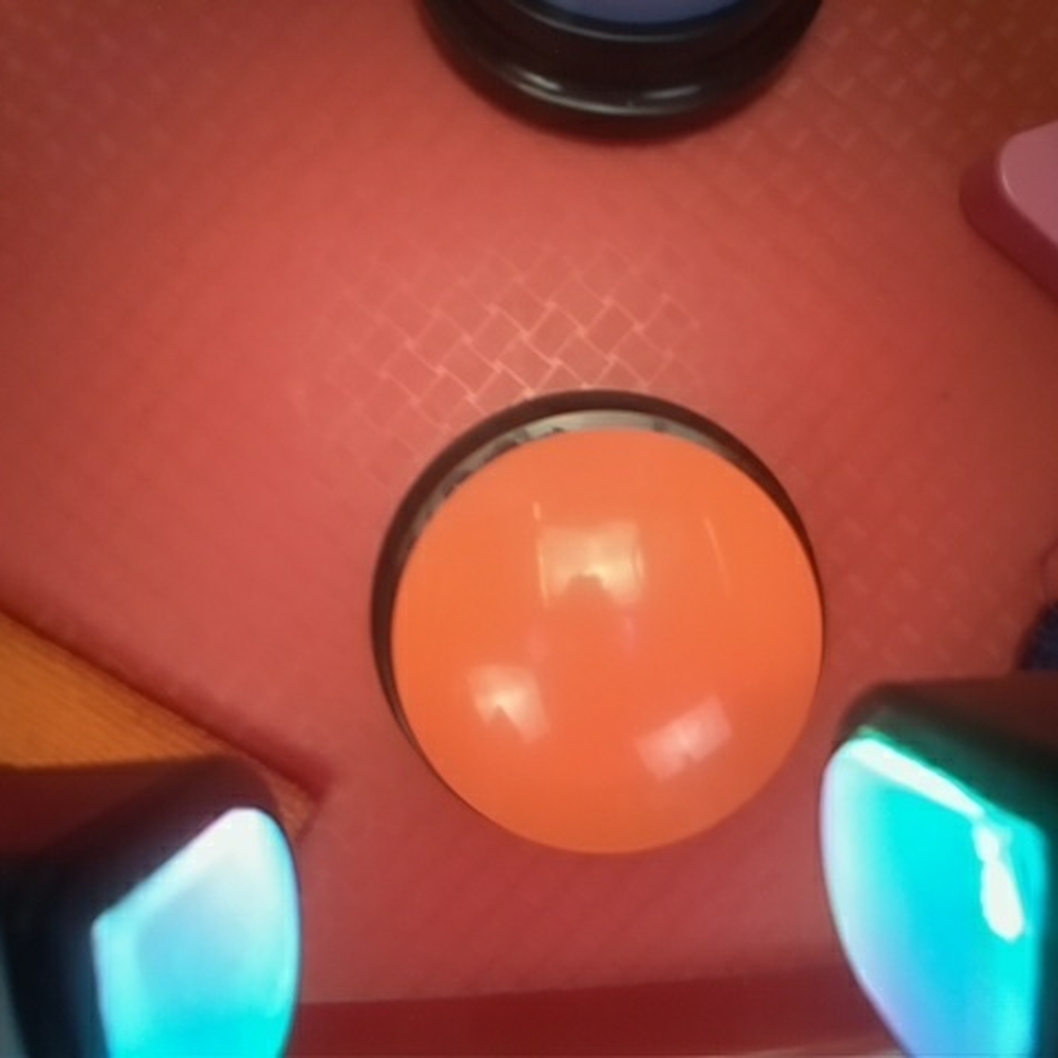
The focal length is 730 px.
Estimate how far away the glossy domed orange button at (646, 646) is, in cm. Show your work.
Physical span ≈ 7.1 cm
Edges: (395, 590), (814, 684)
Span in pixels = √((814 − 395)² + (684 − 590)²) = 429 px
Depth = focal length × physical span / span in pixels = 730 × 7.1 / 429 = 12.1 cm
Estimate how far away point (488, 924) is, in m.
0.155
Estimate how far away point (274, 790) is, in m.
0.146
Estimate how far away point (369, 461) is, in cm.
14.8
